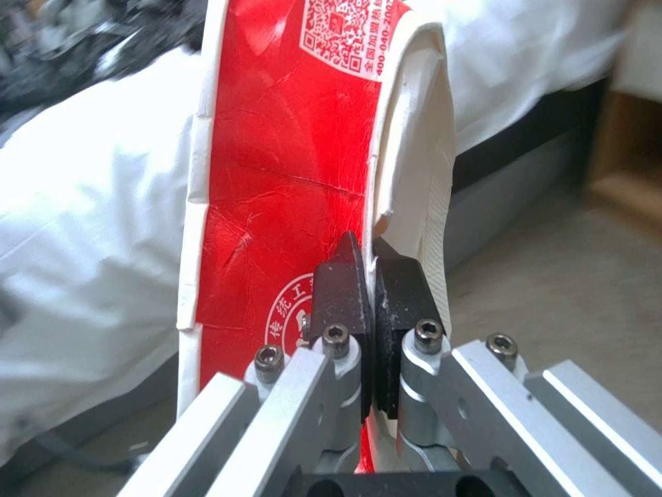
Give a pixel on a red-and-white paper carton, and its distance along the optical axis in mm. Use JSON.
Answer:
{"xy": [276, 179], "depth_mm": 151}

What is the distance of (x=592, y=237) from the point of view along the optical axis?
2.623ft

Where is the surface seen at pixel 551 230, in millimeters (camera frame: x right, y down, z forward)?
(553, -34, 837)

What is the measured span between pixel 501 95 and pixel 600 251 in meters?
0.423

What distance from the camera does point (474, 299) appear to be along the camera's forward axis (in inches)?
30.30

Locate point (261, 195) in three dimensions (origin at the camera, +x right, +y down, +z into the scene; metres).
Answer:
(-0.031, -0.018, 0.150)

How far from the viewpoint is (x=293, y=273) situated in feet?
0.502

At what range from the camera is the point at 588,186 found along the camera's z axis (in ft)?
2.755

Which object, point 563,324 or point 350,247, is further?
point 563,324

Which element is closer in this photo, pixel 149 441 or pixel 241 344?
pixel 241 344

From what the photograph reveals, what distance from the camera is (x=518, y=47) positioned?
22.15 inches

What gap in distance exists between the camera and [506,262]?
814 millimetres

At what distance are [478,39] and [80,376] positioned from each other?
0.776 metres

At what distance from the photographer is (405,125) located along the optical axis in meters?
0.134

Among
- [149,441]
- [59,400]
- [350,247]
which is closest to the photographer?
[350,247]

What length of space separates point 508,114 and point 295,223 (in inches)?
23.28

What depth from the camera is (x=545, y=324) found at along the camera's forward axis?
0.691 m
